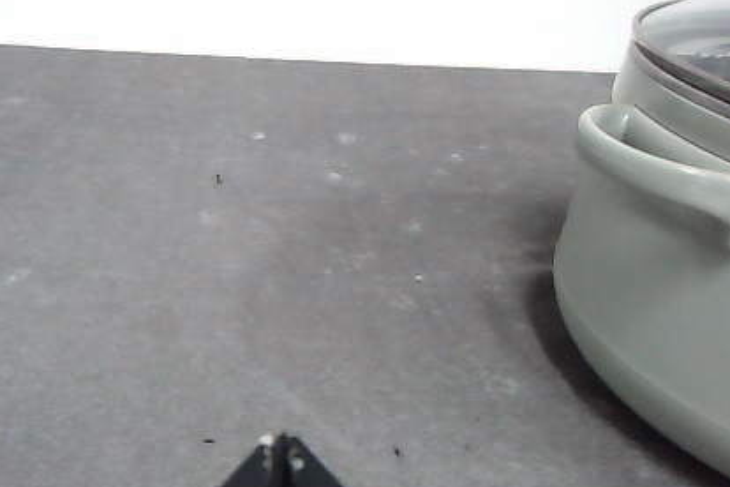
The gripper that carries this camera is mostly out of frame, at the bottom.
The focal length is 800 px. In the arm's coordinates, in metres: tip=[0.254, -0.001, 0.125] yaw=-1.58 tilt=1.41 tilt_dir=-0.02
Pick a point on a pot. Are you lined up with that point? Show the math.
Pot: pixel (709, 284)
Spot straight below the gripper: below the image
Offset right in the image ≈ 0.149 m
Offset up in the image ≈ 0.137 m
Image right, in the arm's axes = (cos(yaw), sin(yaw)) = (cos(-1.58), sin(-1.58)) = (-0.009, -1.000)
Image up, in the arm's axes = (-sin(yaw), cos(yaw)) = (1.000, -0.009)
Move = offset right × image right + offset up × image up = 0.149 × (-0.009, -1.000) + 0.137 × (1.000, -0.009) = (0.136, -0.150) m
Target = tip + move = (0.254, -0.001) + (0.136, -0.150) = (0.390, -0.151) m
Distance to move = √(0.136² + (-0.150)²) = 0.202 m
Lined up (within 0.02 m)? 0.202 ≥ 0.02, so no
